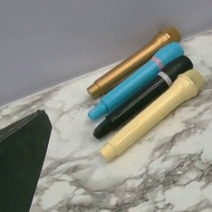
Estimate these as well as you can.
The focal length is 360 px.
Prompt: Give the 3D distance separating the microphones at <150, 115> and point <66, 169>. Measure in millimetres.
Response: 170 mm

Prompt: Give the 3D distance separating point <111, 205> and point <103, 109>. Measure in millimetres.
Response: 180 mm

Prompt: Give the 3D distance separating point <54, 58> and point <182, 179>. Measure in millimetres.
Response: 359 mm

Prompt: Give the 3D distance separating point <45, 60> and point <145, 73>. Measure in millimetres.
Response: 205 mm

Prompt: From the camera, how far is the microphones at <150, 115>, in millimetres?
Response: 622 mm

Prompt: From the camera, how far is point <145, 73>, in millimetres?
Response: 687 mm

